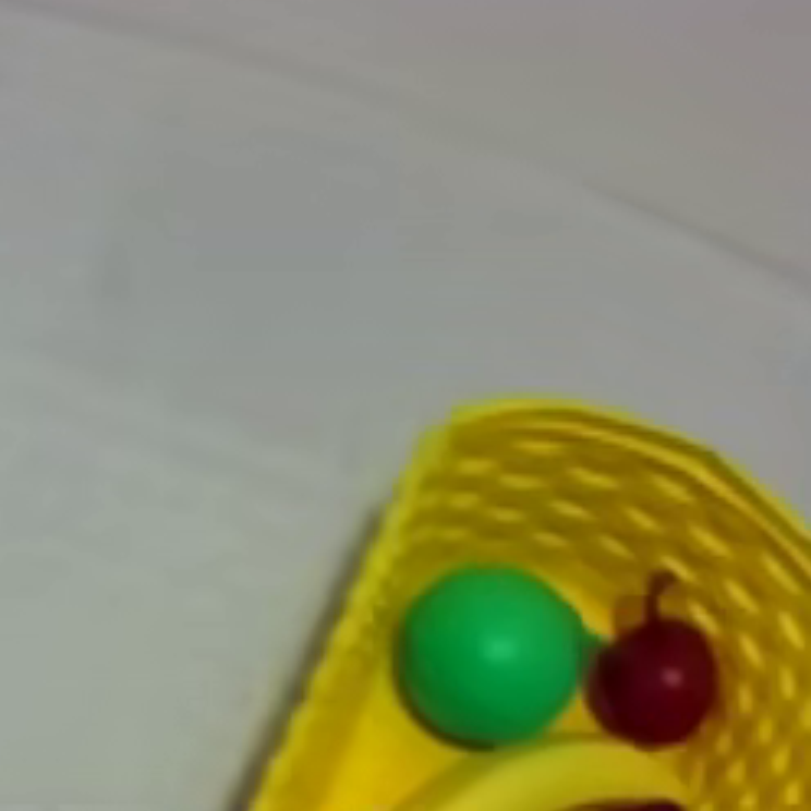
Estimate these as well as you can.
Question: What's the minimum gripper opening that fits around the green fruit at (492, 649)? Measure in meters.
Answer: 0.062 m

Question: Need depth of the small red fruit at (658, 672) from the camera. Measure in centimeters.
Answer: 44.1 cm

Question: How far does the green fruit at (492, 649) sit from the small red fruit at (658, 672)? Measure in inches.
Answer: 2.8 in

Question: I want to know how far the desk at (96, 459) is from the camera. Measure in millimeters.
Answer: 484 mm

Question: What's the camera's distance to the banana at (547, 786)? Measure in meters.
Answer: 0.423 m

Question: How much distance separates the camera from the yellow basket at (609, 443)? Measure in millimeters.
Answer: 409 mm

